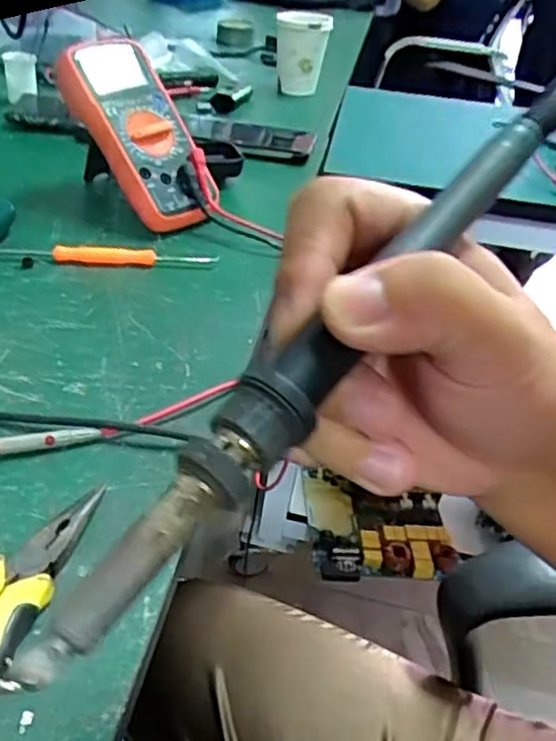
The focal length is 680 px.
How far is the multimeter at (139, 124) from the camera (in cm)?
58.5
